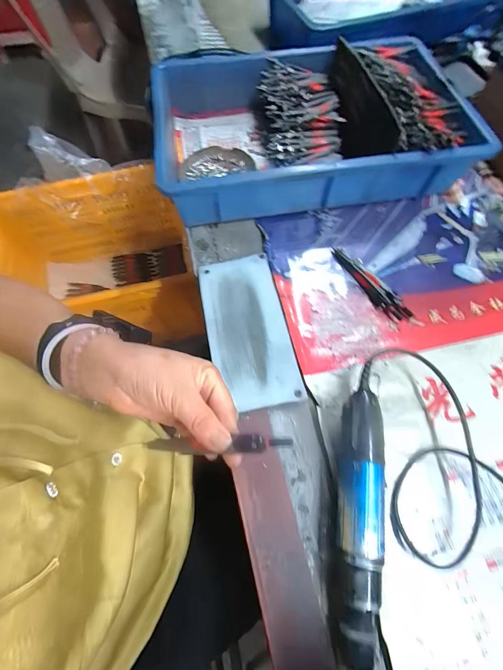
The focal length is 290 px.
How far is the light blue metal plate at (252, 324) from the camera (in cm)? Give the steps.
Edge pixels: (226, 261), (270, 407)
Actual size ≈ 18.3 cm
Size in pixels = √((270 - 226)² + (407 - 261)²) = 152 px
Depth = focal length × actual size / size in pixels = 290 × 18.3 / 152 = 34.9 cm
